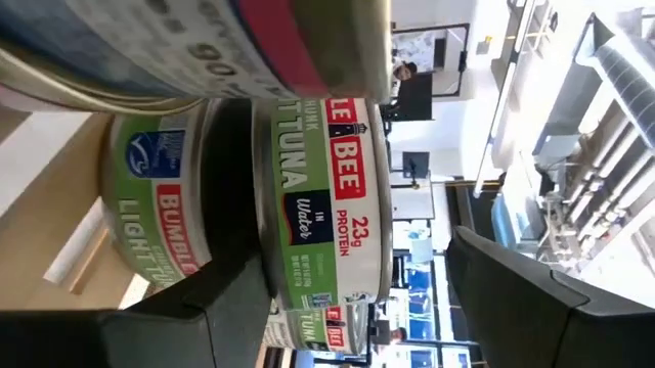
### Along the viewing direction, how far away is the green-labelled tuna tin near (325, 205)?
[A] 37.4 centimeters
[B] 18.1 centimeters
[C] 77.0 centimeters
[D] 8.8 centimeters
[D] 8.8 centimeters

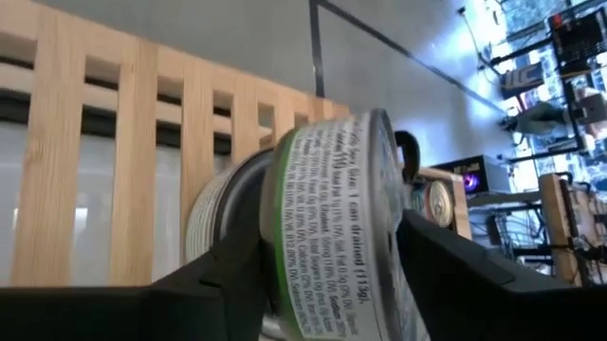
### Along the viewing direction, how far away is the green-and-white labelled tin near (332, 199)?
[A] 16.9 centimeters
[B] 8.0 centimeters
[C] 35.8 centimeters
[B] 8.0 centimeters

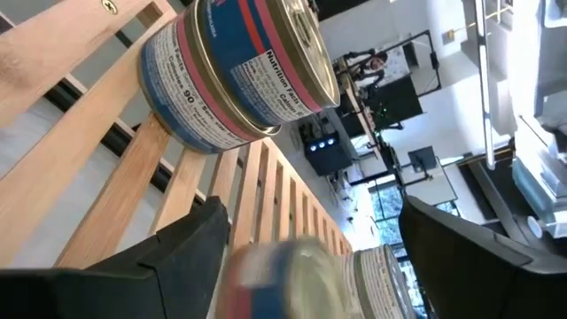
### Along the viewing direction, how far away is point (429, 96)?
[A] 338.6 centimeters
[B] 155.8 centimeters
[A] 338.6 centimeters

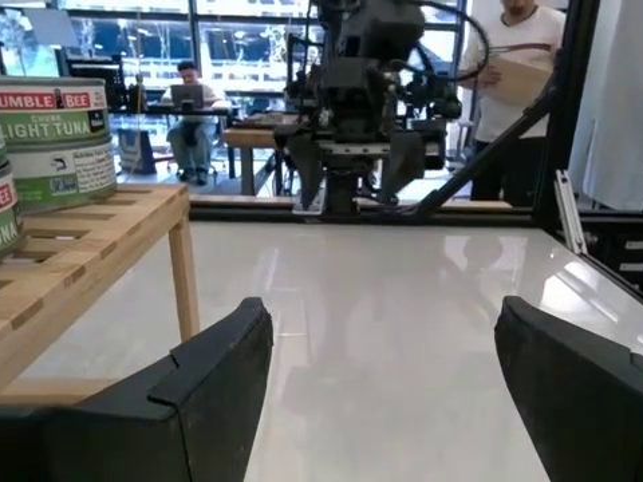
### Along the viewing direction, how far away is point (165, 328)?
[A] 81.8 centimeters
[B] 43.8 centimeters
[B] 43.8 centimeters

